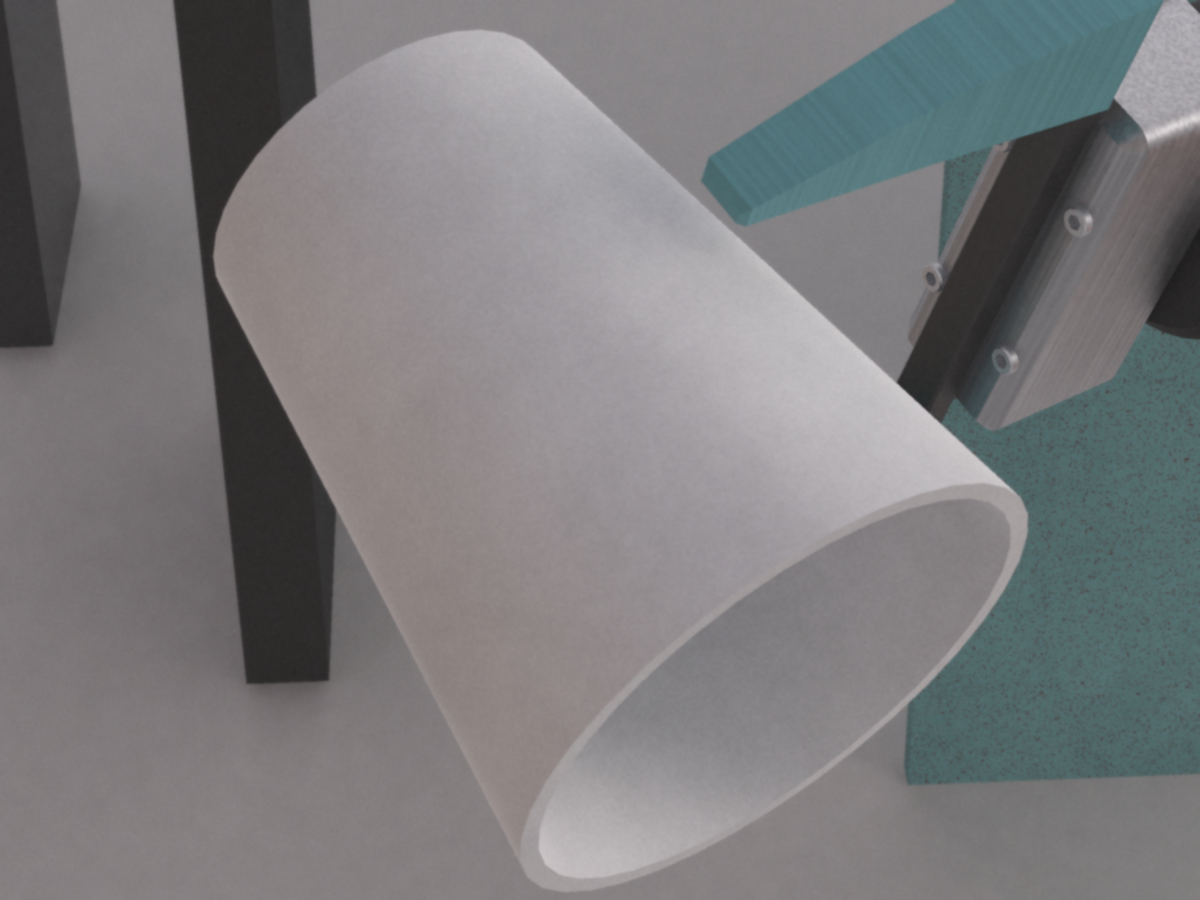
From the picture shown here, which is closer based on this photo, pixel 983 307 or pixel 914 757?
pixel 983 307

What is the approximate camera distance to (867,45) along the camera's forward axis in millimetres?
2764

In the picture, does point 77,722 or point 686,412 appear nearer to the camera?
point 686,412

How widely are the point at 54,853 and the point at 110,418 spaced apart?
47.2cm

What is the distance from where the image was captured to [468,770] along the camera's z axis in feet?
6.546

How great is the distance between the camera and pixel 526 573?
39.4 cm

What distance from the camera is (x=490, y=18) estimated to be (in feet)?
9.228

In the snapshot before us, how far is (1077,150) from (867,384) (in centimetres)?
7.2

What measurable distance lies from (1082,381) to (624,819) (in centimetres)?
12.1

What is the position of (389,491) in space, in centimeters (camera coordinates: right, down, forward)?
(-2.9, 0.6, 41.4)

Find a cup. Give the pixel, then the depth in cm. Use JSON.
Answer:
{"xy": [598, 458], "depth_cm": 39.4}

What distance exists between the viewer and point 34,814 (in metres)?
1.966

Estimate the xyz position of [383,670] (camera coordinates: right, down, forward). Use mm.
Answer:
(-149, 151, 2076)

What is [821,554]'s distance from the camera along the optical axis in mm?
457

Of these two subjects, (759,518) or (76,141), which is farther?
(76,141)

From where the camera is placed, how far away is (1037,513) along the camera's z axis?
1.848 metres

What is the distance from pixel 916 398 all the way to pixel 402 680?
1583mm

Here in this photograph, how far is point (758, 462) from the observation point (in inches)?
15.34
